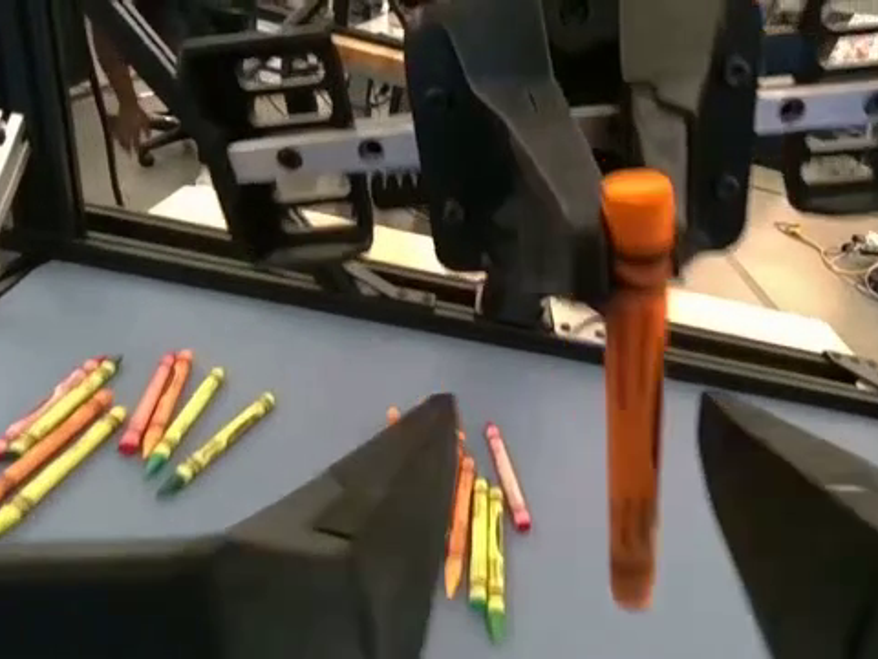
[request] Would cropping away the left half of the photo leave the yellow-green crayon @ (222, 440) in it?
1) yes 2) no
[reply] 2
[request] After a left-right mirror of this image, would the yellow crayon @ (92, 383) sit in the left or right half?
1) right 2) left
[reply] 1
